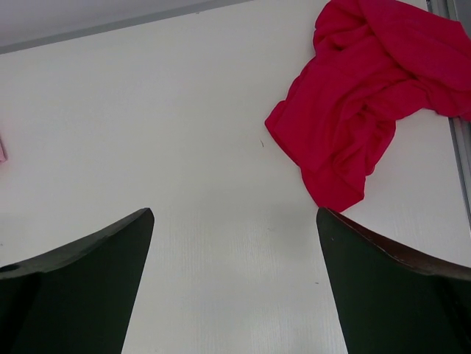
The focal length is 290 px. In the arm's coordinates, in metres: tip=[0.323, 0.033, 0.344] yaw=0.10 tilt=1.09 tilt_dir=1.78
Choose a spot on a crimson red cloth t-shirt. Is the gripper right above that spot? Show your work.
Crimson red cloth t-shirt: pixel (391, 59)
Spot straight below the gripper: (278, 230)
Error right in the image ≈ 0.183 m
Error up in the image ≈ 0.251 m
Image right, in the arm's axes = (cos(yaw), sin(yaw)) = (cos(0.10), sin(0.10)) = (0.995, 0.100)
Image up, in the arm's axes = (-sin(yaw), cos(yaw)) = (-0.100, 0.995)
Move = error right * image right + error up * image up = 0.183 * (0.995, 0.100) + 0.251 * (-0.100, 0.995) = (0.157, 0.268) m
Goal = tip + move = (0.323, 0.033) + (0.157, 0.268) = (0.480, 0.301) m
Length of the move = sqrt(0.157^2 + 0.268^2) = 0.311 m
Lined up (within 0.02 m)? 0.311 >= 0.02, so no
